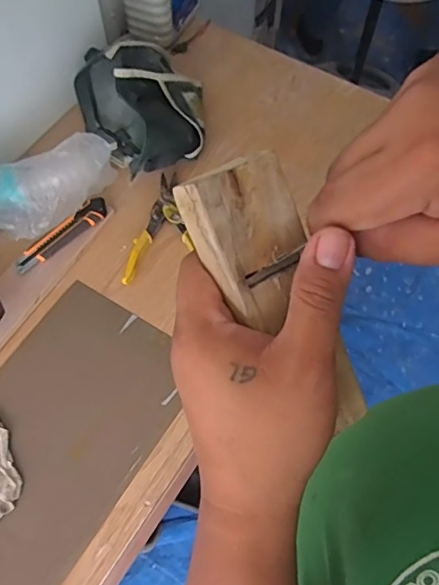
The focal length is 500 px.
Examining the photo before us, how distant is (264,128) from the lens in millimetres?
1045

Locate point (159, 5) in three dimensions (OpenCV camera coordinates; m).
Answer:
(-0.124, -0.580, 1.063)

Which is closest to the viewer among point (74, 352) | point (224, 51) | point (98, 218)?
point (74, 352)

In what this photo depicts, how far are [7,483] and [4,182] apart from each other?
48.6 centimetres

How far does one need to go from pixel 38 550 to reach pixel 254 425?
609mm

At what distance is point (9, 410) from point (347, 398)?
2.137 feet

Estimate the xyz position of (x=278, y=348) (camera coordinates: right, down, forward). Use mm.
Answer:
(25, 24, 213)

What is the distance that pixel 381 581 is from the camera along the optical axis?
0.213m

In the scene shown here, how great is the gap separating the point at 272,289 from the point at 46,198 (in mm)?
675

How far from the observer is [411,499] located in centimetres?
24.4

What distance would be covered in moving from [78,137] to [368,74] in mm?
1579

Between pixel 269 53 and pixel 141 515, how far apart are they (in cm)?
96.4

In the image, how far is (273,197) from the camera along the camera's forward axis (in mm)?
237

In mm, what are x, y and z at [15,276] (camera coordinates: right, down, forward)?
(-348, -25, 844)

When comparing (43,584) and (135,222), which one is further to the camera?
(135,222)

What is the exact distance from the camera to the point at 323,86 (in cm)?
108.9

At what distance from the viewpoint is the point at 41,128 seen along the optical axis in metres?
1.017

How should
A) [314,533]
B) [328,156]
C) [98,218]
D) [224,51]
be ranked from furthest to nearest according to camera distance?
1. [224,51]
2. [328,156]
3. [98,218]
4. [314,533]

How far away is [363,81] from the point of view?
2.041 meters

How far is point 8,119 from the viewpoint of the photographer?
0.948 m

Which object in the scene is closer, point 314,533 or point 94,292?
point 314,533

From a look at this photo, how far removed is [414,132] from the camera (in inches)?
7.39

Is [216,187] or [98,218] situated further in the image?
[98,218]
